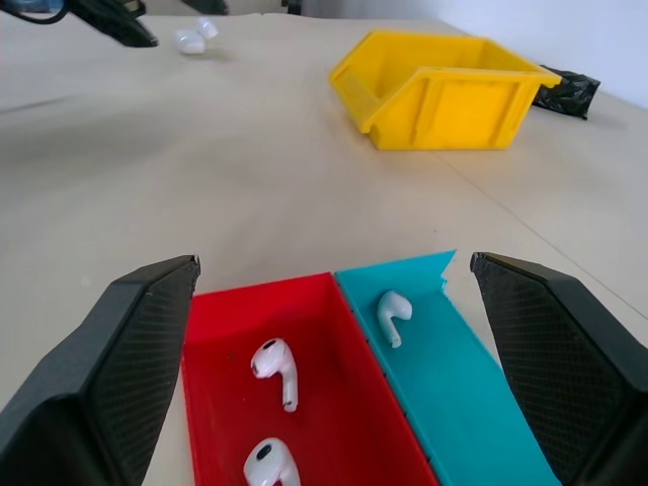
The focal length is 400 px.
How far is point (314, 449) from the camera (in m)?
0.19
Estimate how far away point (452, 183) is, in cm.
37.4
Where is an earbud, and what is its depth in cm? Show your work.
Pixel: (273, 358)
Opposite edges: (260, 348), (297, 390)
Apparent span = sqrt((297 - 260)**2 + (390 - 348)**2) = 56 px
Real span ~ 2.8 cm
Depth = focal length * real span / apparent span = 400 * 2.8 / 56 = 20.0 cm
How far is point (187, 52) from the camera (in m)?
0.55
